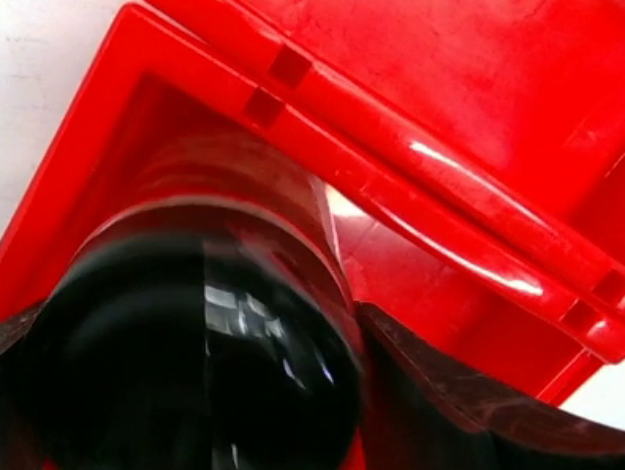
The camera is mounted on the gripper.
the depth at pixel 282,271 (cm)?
That's 10.2 cm.
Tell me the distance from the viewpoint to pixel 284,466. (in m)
It's roughly 0.102 m from the lens.
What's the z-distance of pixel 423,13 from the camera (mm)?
Roughly 199 mm.
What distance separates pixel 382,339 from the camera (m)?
Depth: 0.122 m.
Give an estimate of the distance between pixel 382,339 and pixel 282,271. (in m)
About 0.030 m apart.
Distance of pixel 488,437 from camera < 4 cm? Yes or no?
No
